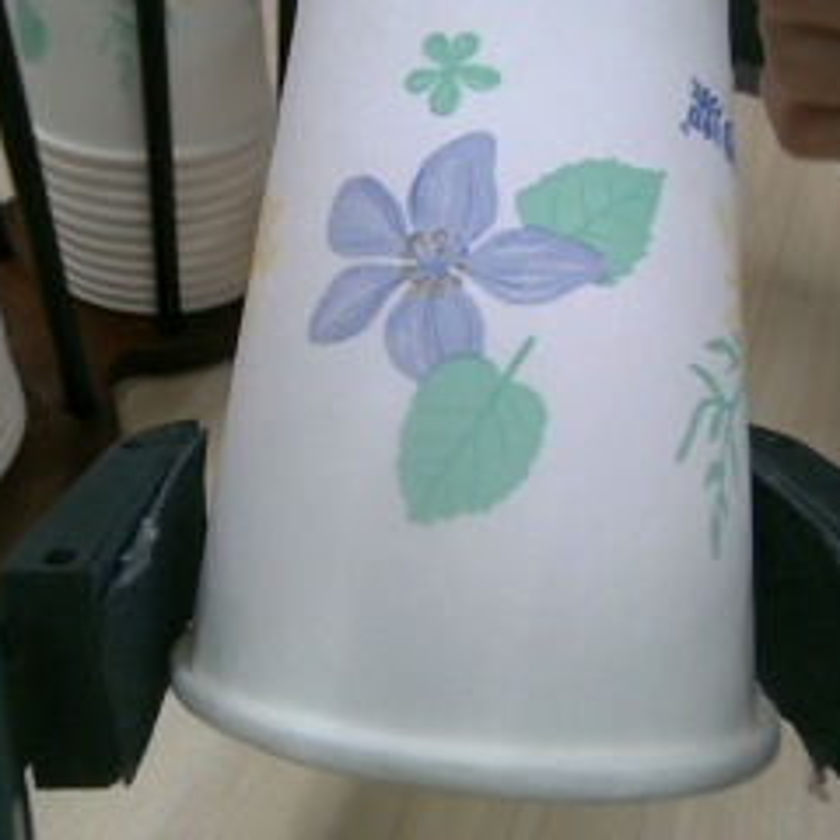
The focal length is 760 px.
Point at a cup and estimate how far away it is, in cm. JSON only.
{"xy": [456, 404], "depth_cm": 5.8}
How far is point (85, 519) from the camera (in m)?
0.07
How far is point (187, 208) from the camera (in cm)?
20.2
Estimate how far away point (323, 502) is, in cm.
6.1
